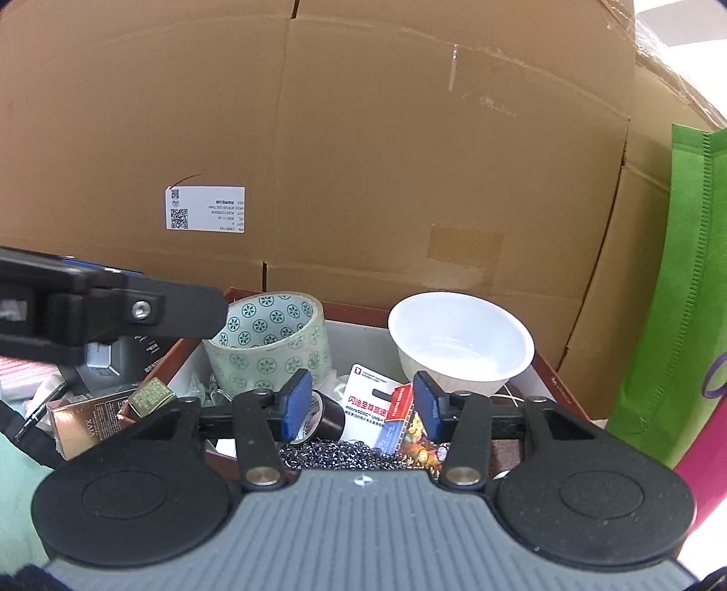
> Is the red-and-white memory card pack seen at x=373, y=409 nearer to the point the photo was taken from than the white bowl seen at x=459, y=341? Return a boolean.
true
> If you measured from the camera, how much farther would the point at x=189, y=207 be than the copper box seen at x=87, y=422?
99 mm
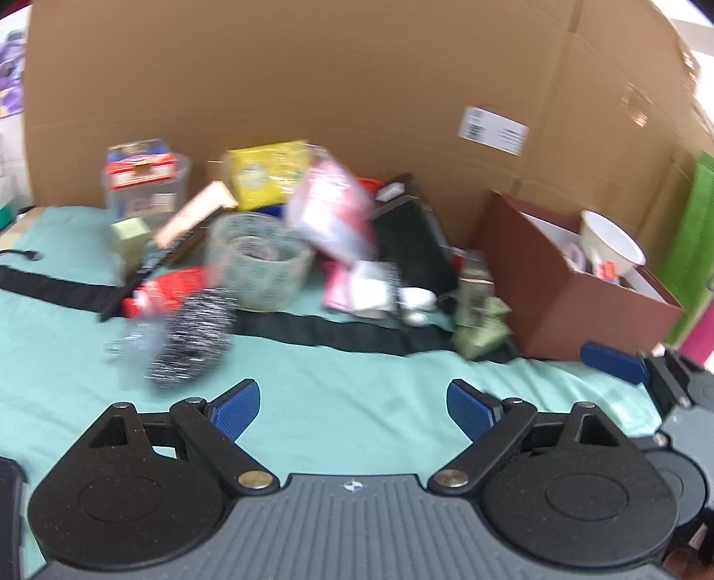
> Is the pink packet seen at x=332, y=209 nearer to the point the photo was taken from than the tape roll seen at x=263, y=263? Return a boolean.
false
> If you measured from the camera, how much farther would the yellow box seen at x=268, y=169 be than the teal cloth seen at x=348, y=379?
72 mm
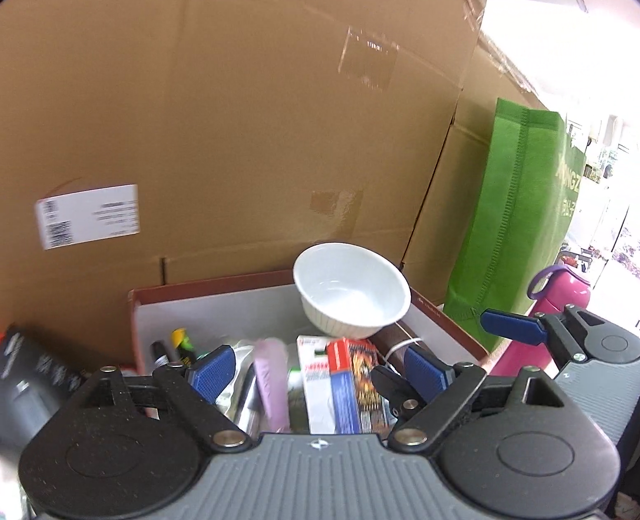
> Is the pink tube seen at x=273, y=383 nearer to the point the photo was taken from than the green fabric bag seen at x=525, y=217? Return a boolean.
true
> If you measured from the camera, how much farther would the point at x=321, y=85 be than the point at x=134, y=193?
38 mm
